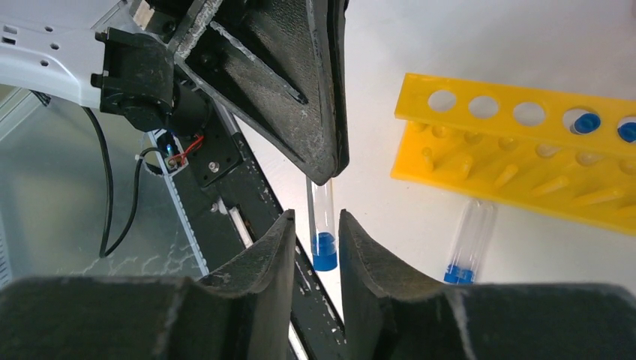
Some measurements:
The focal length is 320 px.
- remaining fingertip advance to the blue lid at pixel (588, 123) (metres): 0.089
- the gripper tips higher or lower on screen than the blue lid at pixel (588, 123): lower
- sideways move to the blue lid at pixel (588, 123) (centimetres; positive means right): 18.8
